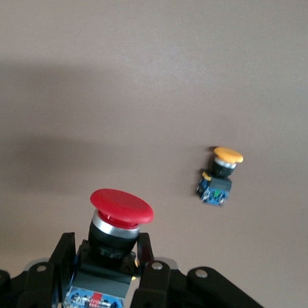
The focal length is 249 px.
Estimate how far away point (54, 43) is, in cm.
28.7
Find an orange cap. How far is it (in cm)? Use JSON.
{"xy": [221, 171], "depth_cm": 32.9}
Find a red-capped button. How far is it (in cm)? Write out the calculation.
Location: (121, 206)
Endpoints: (91, 194), (148, 222)
Apparent span = √((148 - 91)² + (222 - 194)²) = 64 px
True span ≈ 3.8 cm
Distance from the camera = focal length · true span / apparent span = 249 · 3.8 / 64 = 14.8 cm
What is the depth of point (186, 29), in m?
0.293
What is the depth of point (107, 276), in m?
0.139
